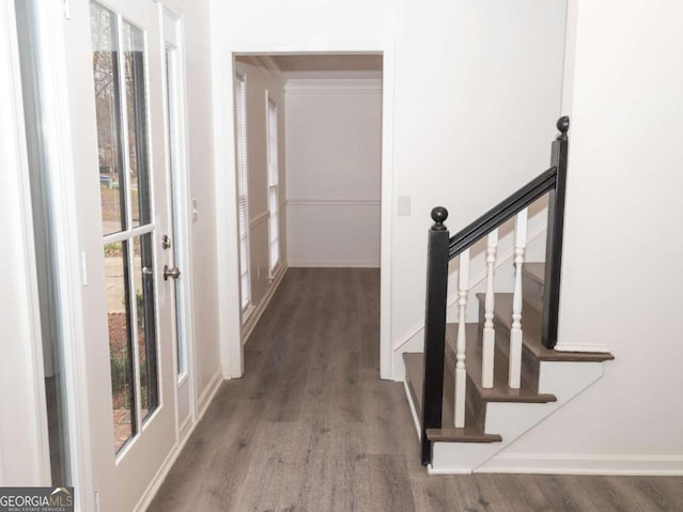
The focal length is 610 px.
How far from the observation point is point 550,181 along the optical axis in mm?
2567

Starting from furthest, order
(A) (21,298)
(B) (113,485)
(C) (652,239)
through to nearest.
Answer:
(C) (652,239) > (B) (113,485) > (A) (21,298)

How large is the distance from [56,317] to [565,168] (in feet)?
6.57

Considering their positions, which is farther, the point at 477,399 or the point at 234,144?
the point at 234,144

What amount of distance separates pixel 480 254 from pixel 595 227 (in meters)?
1.30

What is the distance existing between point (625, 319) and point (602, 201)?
20.5 inches

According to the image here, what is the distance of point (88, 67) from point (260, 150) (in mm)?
3994

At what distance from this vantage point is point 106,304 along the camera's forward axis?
6.80 ft

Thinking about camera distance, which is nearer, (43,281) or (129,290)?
(43,281)

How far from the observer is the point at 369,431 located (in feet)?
10.4

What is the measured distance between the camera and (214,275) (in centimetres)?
368

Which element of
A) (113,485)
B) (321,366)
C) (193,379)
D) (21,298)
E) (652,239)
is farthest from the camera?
(321,366)

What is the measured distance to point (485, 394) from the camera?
2.67 m

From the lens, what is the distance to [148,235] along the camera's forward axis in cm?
249

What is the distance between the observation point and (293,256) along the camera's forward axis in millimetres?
7960

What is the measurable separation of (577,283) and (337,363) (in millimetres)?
2018

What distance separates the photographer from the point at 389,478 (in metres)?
2.69

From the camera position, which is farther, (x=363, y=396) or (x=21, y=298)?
(x=363, y=396)

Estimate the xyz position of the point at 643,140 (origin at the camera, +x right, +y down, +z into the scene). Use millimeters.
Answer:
(1237, -472, 2482)

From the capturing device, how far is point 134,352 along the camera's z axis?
7.66 feet

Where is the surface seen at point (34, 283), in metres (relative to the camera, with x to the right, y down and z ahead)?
(-0.79, 0.07, 1.56)

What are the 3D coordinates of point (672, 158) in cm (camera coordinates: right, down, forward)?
(136, -40, 248)

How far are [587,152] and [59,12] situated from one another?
6.52ft
